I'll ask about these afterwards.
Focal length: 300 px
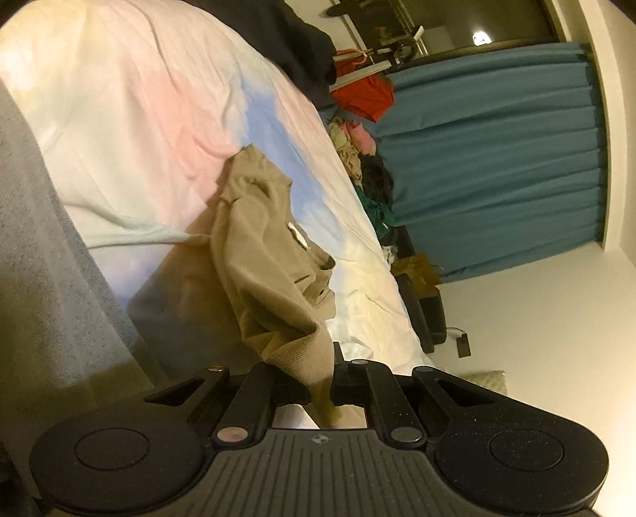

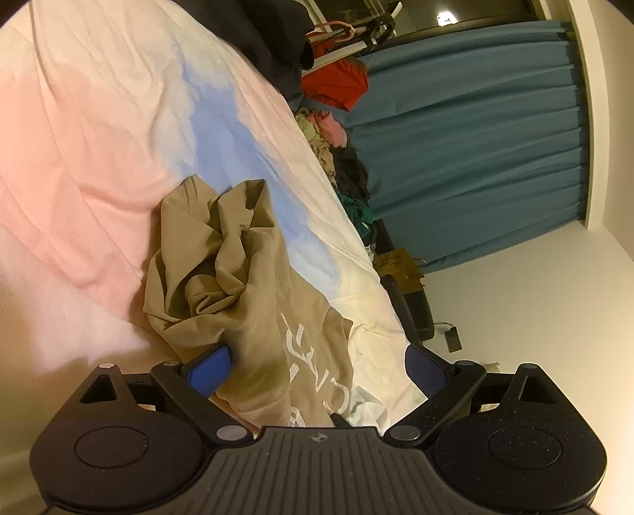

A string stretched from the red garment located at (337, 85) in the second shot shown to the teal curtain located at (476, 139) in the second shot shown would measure 98.6 centimetres.
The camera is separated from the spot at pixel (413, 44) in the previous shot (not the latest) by 86.1 centimetres.
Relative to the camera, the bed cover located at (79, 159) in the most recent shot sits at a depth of 12.1 centimetres.
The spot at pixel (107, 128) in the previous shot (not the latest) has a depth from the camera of 18.1 centimetres.
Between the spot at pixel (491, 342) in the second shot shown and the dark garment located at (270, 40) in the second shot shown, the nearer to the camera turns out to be the dark garment located at (270, 40) in the second shot shown.
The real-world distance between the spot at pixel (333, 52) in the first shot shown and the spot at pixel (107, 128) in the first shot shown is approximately 56.4 centimetres.
